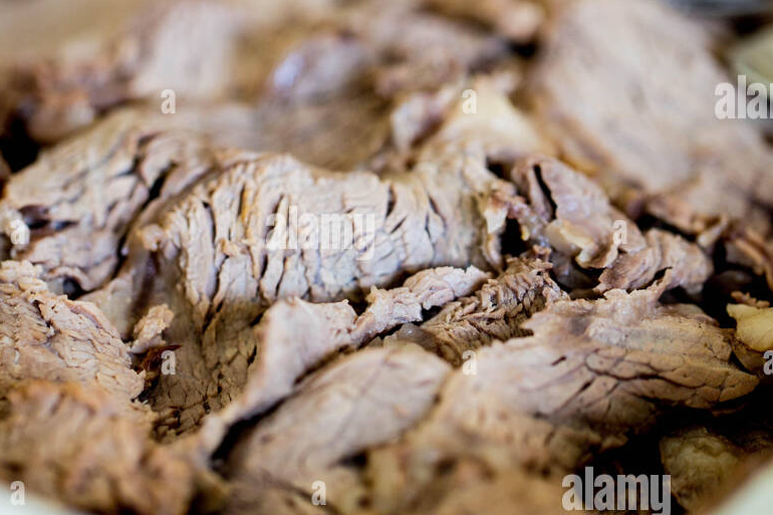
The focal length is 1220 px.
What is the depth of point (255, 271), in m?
0.219
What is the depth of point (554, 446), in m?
0.195
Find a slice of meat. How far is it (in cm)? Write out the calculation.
Location: (298, 253)
Opposite edges: (134, 308), (498, 179)
Span in the image = √((498 − 134)² + (308 − 179)²) = 386 px
Physical span ≈ 7.0 cm
Distance from the camera = focal length × physical span ÷ span in the image = 1220 × 7.0 ÷ 386 = 22.1 cm
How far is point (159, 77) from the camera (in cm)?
27.5
